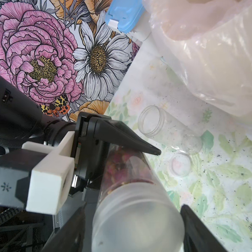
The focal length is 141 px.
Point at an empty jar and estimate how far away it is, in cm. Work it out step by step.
Position in the image: (165, 126)
Opposite edges: (162, 143), (178, 120)
Size in the image = sqrt((178 - 162)^2 + (143 - 120)^2) = 28 px
Actual size: about 5.2 cm
Depth = focal length * actual size / size in the image = 141 * 5.2 / 28 = 26.2 cm
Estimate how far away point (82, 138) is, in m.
0.161
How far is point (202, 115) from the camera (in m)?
0.360
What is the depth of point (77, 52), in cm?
57.1
